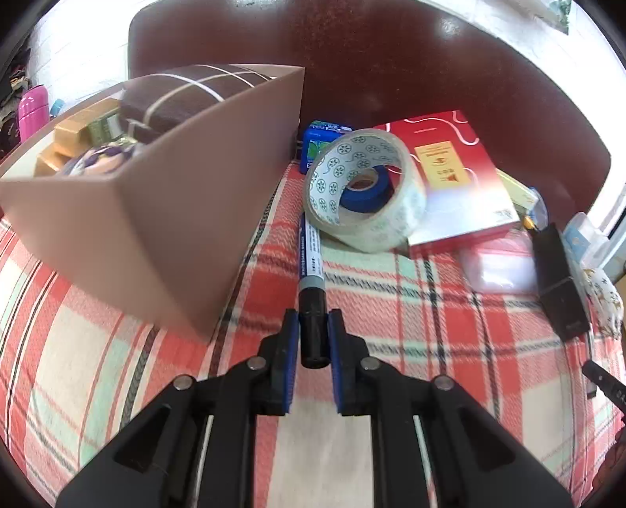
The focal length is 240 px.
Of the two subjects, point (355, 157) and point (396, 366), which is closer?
point (396, 366)

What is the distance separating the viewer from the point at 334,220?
222mm

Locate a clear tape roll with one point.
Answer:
(407, 211)

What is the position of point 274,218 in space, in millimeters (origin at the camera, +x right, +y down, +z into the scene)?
(-38, -36, 237)

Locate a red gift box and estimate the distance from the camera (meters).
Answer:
[451, 176], 0.201 meters

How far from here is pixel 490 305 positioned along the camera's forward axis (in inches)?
8.14

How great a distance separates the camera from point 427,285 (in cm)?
21.3

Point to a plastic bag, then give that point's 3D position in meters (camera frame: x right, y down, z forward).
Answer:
[498,267], at (0.197, 0.013, 0.201)

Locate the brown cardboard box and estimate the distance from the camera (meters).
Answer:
(163, 202), 0.080 meters

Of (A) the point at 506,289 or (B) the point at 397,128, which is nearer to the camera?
(A) the point at 506,289

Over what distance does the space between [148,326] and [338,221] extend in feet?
0.62

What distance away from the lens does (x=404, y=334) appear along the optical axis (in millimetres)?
176

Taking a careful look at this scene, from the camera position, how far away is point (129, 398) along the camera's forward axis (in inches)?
4.19

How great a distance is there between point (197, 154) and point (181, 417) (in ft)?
0.34

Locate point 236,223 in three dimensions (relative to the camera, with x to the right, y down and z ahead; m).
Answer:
(-0.055, -0.022, 0.168)

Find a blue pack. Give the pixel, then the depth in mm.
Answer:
(322, 139), 250 mm

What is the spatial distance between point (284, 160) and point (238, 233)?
0.14 metres

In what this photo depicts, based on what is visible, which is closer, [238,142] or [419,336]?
[238,142]

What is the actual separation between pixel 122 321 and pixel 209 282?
0.303 feet

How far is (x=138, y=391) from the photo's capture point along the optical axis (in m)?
0.11

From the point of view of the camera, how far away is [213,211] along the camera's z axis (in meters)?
0.13

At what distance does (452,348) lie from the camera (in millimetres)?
170

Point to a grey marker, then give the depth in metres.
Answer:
(310, 267), 0.159 metres
